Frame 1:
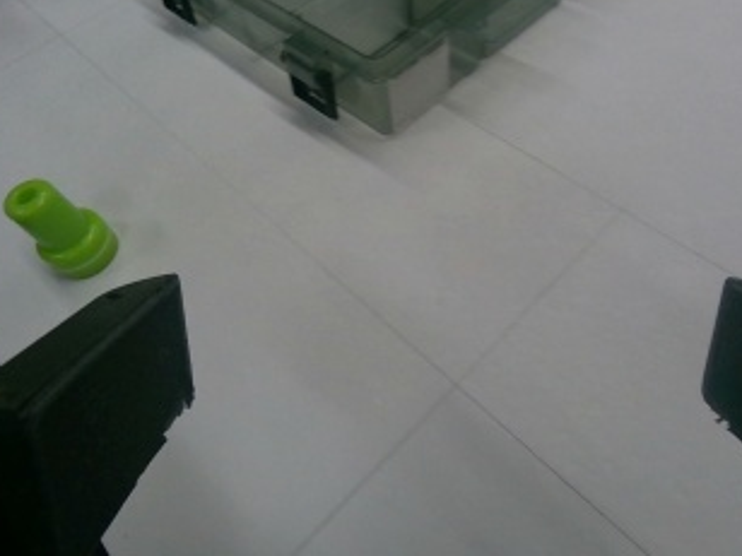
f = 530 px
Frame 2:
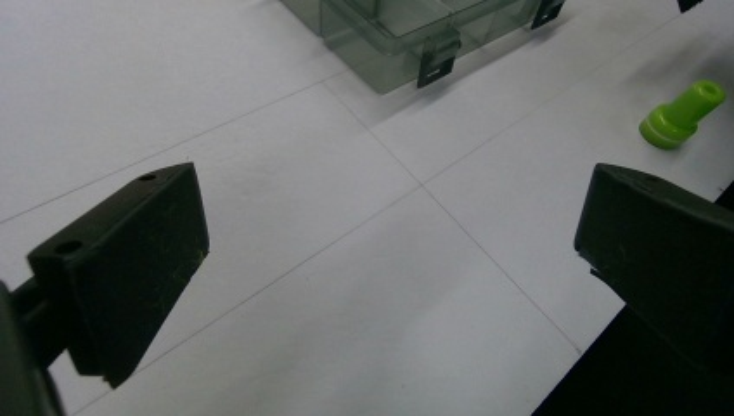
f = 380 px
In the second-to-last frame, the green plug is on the left.
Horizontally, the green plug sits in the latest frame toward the right.
